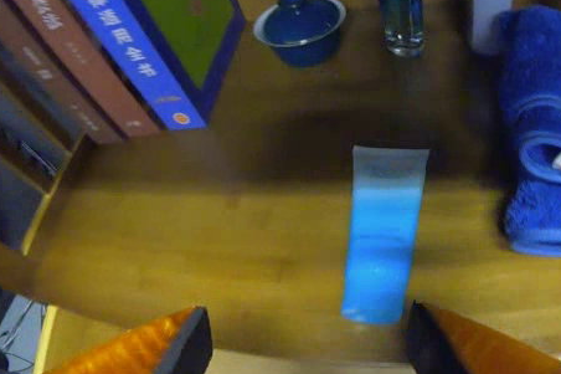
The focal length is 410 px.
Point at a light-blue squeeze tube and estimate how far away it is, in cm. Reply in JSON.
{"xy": [391, 169], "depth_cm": 27.1}
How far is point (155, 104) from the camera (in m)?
0.319
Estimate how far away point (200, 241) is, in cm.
26.7
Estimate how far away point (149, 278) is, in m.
0.254
